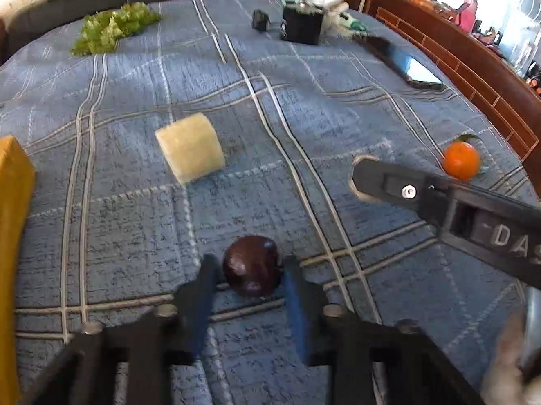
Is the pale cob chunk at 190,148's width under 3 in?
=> yes
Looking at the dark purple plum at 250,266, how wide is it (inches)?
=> 1.1 in
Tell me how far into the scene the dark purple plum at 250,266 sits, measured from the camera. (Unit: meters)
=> 0.107 m
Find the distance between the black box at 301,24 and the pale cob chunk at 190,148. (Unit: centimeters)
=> 25.5 cm
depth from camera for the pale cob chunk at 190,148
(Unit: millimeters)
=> 134 mm
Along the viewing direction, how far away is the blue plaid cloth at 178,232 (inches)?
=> 5.3 in
